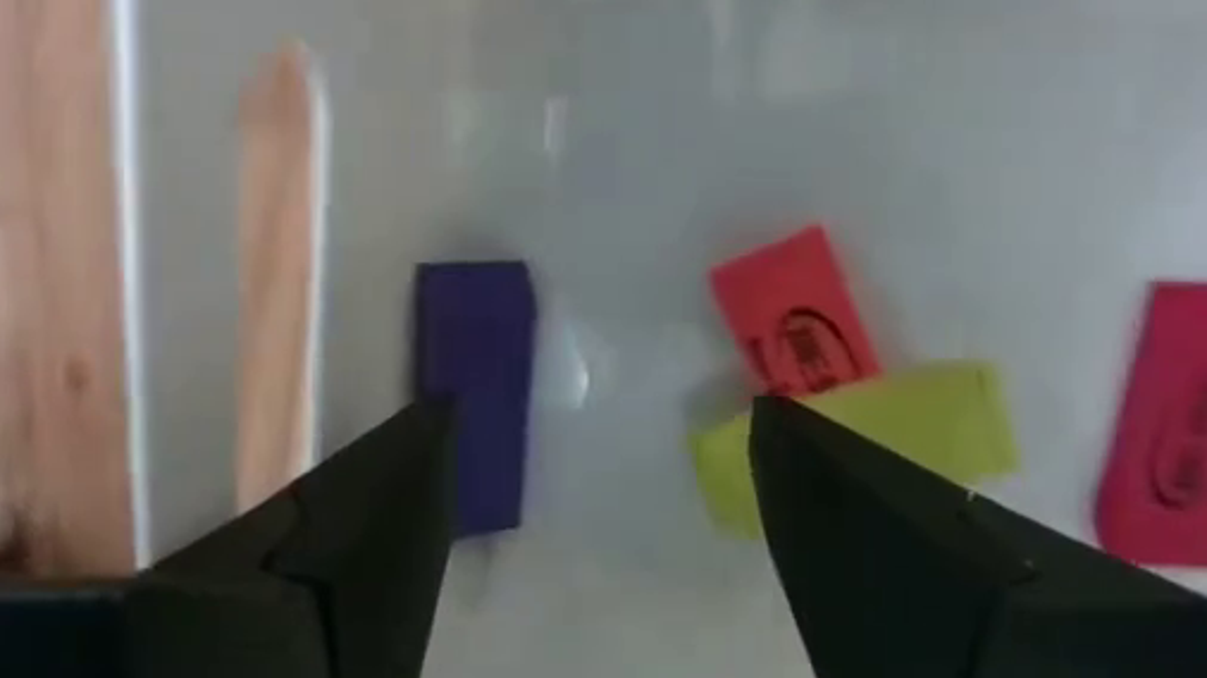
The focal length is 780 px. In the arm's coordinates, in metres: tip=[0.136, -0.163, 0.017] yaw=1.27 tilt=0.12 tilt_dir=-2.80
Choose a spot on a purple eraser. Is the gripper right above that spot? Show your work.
Purple eraser: at (475, 387)
Going straight down, the gripper lands at: (618, 364)
Error right in the image: about -0.025 m
Error up in the image: about -0.004 m
Image right, in the arm's axes = (cos(yaw), sin(yaw)) = (cos(1.27), sin(1.27)) = (0.296, 0.955)
Image up, in the arm's axes = (-sin(yaw), cos(yaw)) = (-0.955, 0.296)
Move = error right * image right + error up * image up = -0.025 * (0.296, 0.955) + (-0.004) * (-0.955, 0.296) = (-0.004, -0.025) m
New position = tip + move = (0.136, -0.163) + (-0.004, -0.025) = (0.132, -0.188) m
Length of the move = sqrt((-0.004)^2 + (-0.025)^2) = 0.025 m
Lined up (within 0.02 m)? 0.025 >= 0.02, so no
